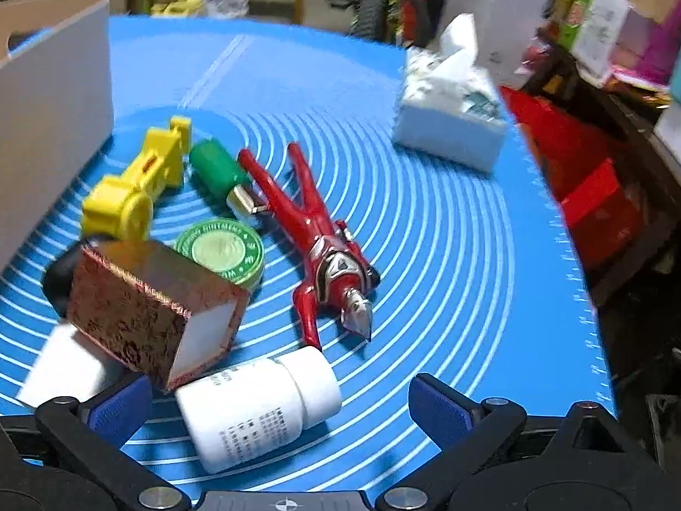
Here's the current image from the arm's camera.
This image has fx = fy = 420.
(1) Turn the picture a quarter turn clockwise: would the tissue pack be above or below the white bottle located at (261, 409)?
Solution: Below.
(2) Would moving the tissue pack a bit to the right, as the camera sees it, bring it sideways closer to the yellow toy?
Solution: No.
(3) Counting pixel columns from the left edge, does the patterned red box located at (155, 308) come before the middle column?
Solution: Yes.
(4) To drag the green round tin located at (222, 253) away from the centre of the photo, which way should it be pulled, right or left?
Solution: Left.
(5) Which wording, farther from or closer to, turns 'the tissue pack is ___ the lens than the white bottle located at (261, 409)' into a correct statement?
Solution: Farther from.
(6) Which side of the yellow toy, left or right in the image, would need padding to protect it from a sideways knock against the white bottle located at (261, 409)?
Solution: Right.
